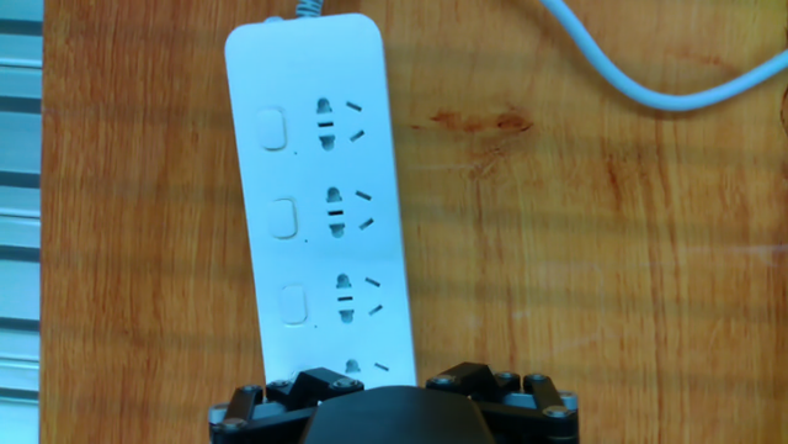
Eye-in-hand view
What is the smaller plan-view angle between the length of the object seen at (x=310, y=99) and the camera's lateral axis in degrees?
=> 84
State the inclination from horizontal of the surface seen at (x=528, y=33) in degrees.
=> 0
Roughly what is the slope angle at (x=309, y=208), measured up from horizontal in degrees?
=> 0
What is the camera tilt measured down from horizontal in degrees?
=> 85
